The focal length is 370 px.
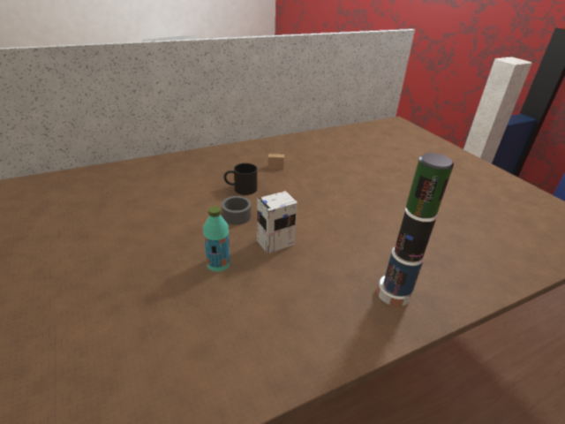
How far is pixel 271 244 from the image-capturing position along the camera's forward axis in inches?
41.70

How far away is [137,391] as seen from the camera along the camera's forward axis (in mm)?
727

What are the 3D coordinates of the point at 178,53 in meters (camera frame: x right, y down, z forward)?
(-0.392, -0.598, 1.413)

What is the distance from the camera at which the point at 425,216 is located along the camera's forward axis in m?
0.776

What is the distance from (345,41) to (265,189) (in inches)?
33.23

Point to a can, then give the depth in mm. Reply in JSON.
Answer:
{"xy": [401, 276], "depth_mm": 873}

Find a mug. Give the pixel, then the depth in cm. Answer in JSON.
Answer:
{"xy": [244, 181], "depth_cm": 129.1}

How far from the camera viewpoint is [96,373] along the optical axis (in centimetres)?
75.5

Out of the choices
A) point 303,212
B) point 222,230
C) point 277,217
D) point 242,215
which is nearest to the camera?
point 222,230

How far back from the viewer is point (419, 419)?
4.757ft

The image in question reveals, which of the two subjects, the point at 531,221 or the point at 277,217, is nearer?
the point at 277,217

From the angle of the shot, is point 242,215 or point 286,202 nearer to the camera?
point 286,202

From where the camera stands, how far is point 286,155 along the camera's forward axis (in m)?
1.597

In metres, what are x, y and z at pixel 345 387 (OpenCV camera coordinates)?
(0.129, 0.359, 0.767)

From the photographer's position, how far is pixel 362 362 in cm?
79.9

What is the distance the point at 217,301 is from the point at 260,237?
0.240 meters

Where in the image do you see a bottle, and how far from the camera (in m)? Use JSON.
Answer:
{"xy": [216, 240], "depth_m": 0.945}

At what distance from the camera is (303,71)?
5.527 feet

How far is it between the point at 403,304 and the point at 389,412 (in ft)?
2.579

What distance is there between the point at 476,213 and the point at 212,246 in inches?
36.00

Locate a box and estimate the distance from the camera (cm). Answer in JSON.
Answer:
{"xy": [276, 221], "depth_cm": 102.2}
